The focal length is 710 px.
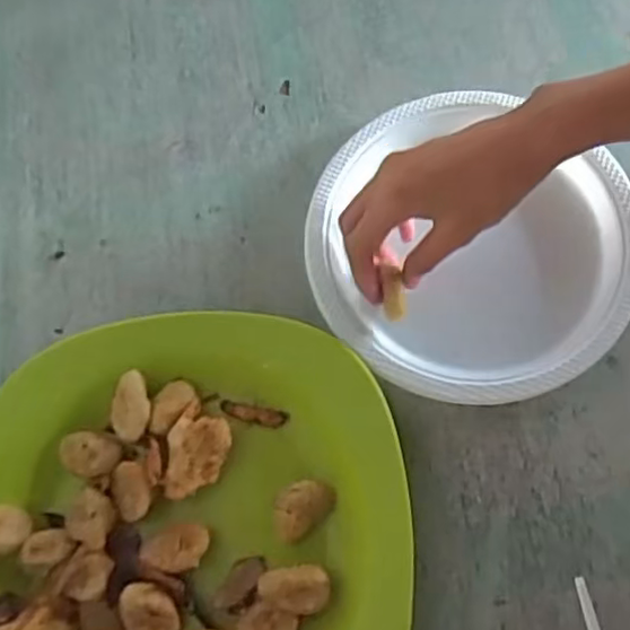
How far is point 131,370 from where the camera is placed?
441 mm

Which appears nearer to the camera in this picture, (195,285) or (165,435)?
(165,435)

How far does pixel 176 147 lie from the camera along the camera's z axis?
506 millimetres

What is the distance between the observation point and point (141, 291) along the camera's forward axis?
0.478 meters

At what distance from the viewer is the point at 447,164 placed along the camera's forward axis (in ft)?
1.151

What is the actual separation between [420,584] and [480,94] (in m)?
0.302

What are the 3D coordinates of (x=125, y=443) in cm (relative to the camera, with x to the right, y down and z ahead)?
(-10.7, 7.1, 43.6)

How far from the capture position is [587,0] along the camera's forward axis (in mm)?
497

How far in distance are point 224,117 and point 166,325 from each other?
6.47 inches

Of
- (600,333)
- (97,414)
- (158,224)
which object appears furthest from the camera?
(158,224)

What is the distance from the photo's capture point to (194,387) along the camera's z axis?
0.445 metres

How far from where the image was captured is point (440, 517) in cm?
40.8

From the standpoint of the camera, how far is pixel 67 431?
1.439 ft

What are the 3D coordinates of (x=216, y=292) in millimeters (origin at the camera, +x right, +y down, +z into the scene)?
(-63, -16, 473)

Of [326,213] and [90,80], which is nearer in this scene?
[326,213]

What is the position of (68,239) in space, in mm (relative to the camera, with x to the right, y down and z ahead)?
(-165, -53, 494)

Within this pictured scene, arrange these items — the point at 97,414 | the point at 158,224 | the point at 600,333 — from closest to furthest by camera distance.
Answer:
the point at 600,333 < the point at 97,414 < the point at 158,224

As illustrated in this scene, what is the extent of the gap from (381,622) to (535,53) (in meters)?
0.382

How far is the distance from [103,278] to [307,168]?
0.505 feet

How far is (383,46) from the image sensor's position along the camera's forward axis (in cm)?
50.7

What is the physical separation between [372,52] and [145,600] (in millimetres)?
379

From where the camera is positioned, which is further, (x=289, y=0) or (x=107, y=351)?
(x=289, y=0)

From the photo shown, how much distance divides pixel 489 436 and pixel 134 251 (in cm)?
25.8
